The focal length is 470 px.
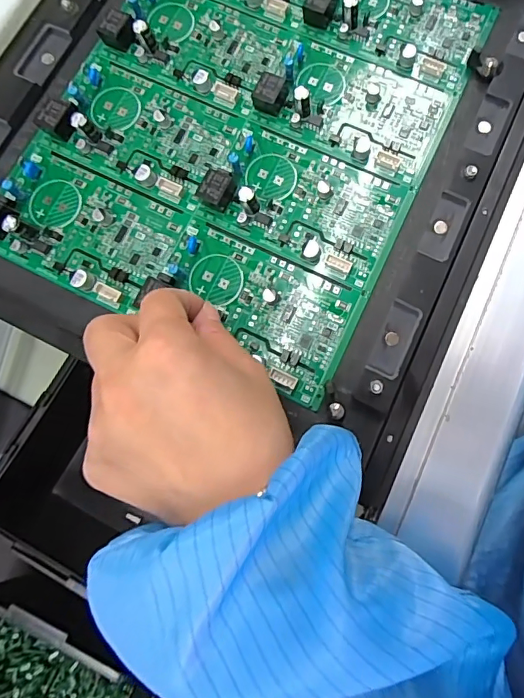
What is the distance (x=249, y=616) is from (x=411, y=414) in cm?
12.4

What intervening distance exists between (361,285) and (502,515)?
207 mm

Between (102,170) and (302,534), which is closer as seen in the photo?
(302,534)

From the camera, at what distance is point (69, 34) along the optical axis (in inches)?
11.62

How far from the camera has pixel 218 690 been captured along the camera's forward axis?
169mm

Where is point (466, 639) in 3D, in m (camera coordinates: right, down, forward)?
(0.072, 0.096, 0.172)

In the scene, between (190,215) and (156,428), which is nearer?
(156,428)

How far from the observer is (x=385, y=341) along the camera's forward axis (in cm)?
25.8

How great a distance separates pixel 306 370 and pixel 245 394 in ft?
0.23

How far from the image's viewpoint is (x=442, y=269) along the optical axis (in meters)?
0.25

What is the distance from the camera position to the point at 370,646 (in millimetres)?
164

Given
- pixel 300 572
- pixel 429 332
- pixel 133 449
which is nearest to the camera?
pixel 300 572

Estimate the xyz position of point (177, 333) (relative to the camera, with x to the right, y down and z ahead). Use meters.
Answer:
(-0.033, -0.009, 0.202)

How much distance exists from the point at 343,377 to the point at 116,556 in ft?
0.44

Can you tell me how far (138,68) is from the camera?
0.29 meters

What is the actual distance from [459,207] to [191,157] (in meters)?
0.17

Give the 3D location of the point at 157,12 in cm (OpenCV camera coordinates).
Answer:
(-7.0, -22.8, 29.4)

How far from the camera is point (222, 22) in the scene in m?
0.29

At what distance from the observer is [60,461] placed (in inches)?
15.61

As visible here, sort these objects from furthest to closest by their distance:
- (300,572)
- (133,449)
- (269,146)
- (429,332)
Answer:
(269,146) → (429,332) → (133,449) → (300,572)

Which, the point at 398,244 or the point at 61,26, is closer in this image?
the point at 398,244

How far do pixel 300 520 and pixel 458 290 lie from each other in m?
0.15

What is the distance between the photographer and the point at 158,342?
0.646ft
